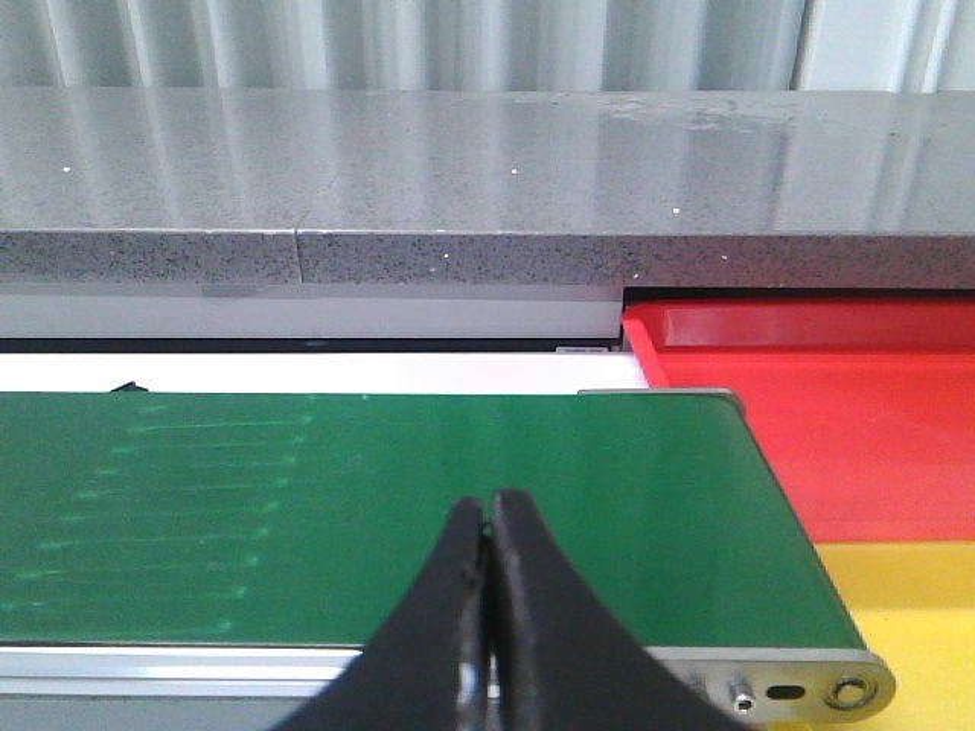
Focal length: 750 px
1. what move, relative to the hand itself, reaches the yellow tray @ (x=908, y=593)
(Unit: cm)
18.2 to the right / 14.6 down / 17.5 forward
